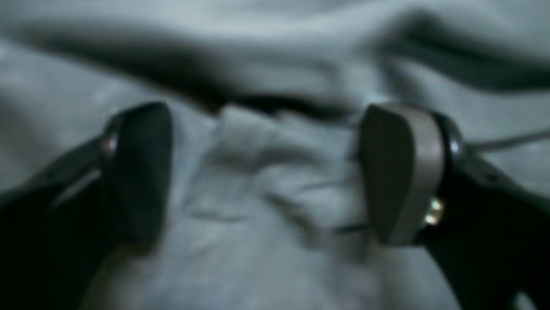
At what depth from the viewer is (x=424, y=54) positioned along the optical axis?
4.27 inches

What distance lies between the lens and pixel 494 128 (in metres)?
0.11

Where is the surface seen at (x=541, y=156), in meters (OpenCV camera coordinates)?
(0.089, 0.000, 0.112)

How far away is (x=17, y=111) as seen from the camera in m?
0.10

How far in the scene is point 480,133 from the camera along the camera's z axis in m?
0.11

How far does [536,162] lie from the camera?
112 mm

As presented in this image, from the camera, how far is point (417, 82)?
4.32 inches

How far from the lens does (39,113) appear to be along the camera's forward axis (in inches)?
3.88

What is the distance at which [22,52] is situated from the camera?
98mm

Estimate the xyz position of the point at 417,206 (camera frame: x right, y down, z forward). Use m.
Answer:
(0.033, 0.012, 0.078)

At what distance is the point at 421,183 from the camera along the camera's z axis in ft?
0.24

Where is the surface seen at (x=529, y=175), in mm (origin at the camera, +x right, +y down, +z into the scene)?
(85, 7, 112)
